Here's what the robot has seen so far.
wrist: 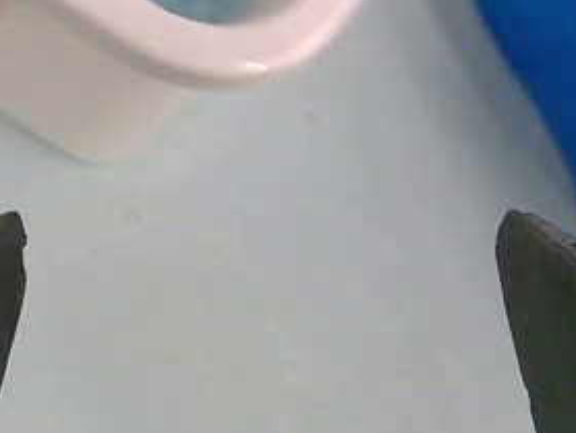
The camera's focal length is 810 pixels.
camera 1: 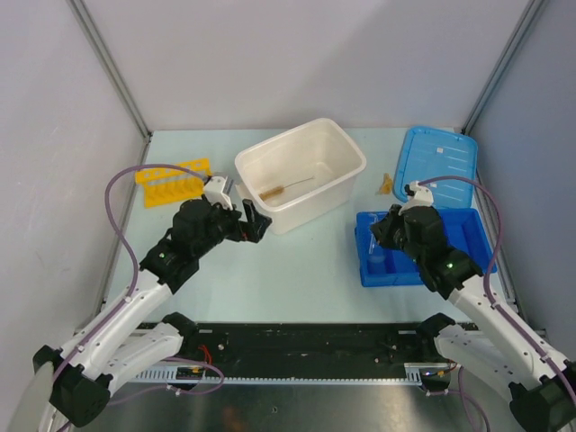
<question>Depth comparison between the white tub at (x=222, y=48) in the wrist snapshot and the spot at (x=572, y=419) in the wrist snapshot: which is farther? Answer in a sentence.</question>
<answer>The white tub at (x=222, y=48) in the wrist snapshot lies farther out.</answer>
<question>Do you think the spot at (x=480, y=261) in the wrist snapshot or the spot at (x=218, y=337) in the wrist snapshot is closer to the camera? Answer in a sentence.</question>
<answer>That's the spot at (x=218, y=337) in the wrist snapshot.</answer>
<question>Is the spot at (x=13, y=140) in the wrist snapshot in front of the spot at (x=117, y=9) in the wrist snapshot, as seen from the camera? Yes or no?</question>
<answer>no</answer>
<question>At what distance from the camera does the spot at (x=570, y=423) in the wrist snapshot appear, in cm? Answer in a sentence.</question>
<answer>The spot at (x=570, y=423) in the wrist snapshot sits about 11.8 cm away.</answer>
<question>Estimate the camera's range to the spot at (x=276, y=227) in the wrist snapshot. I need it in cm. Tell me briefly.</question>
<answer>About 38.5 cm.</answer>
